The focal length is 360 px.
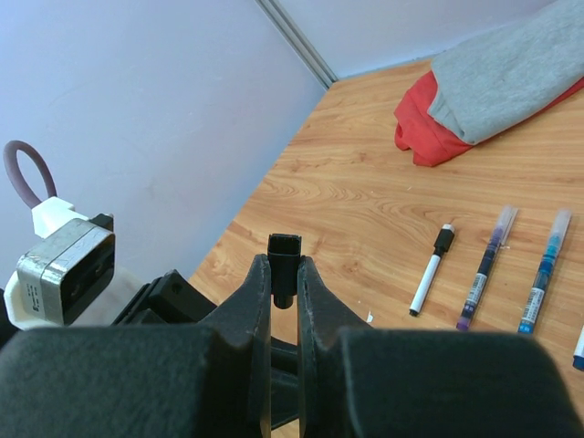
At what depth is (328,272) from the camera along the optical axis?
50.0 centimetres

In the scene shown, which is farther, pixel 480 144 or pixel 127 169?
pixel 127 169

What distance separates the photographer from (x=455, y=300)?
0.352 metres

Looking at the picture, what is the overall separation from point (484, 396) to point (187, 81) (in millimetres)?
841

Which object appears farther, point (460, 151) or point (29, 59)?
point (29, 59)

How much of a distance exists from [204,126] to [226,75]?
129 millimetres

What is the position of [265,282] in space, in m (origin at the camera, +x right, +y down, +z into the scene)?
(-0.008, 0.021, 0.111)

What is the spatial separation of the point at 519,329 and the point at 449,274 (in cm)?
9.1

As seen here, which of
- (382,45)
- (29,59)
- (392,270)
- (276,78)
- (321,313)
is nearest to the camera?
(321,313)

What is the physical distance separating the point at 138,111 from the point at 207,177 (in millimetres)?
201

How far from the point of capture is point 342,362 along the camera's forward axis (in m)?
0.037

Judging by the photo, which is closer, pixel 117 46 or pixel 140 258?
pixel 117 46

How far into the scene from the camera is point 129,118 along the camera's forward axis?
727mm

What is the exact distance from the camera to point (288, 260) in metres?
0.134

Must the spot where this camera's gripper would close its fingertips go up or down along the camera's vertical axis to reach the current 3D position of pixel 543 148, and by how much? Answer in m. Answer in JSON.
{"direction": "up", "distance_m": 0.095}

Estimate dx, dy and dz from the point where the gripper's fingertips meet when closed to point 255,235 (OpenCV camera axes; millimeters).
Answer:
(-62, 18, 558)

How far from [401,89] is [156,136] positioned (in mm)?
510

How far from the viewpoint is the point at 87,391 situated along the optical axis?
0.100 feet

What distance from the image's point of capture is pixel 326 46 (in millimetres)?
857

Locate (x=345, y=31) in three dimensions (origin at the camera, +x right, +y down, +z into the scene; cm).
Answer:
(12.3, -40.8, 77.7)

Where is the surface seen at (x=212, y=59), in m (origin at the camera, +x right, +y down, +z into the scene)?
(-0.174, -0.352, 0.793)

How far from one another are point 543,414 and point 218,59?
87.5 centimetres

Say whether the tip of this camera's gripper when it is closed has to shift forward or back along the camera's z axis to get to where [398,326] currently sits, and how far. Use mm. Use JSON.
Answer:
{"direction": "forward", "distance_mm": 228}

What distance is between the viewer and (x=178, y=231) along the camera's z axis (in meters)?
0.815

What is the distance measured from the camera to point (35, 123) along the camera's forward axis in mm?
647

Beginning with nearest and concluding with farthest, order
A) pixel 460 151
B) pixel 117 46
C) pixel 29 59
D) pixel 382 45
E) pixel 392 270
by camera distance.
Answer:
pixel 392 270, pixel 460 151, pixel 29 59, pixel 117 46, pixel 382 45

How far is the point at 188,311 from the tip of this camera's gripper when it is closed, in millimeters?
87
